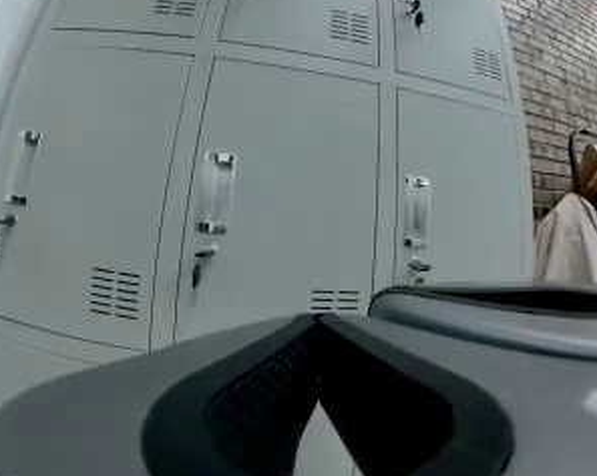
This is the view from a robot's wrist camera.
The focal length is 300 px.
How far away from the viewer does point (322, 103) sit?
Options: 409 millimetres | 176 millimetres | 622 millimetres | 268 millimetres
409 millimetres
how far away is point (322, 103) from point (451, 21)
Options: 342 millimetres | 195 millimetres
342 millimetres
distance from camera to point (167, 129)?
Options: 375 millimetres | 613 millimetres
375 millimetres
